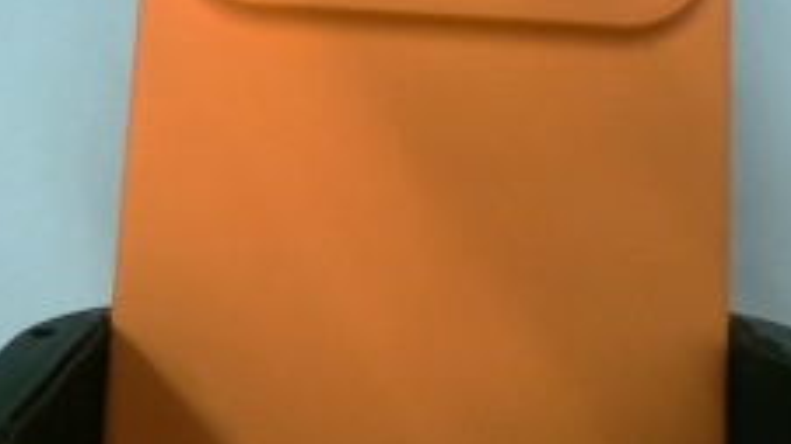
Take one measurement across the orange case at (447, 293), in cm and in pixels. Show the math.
True span ≈ 6.5 cm
Endpoints: (117, 293), (726, 293)
Span in pixels = 726 - 117 = 609 px
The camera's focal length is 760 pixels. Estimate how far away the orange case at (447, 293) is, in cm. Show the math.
Distance = focal length * true span / span in pixels = 760 * 6.5 / 609 = 8.1 cm
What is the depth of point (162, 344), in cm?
8.1
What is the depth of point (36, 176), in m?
0.141
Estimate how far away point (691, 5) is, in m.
0.084
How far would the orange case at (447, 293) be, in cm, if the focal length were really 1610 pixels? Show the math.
Distance = focal length * true span / span in pixels = 1610 * 6.5 / 609 = 17.2 cm
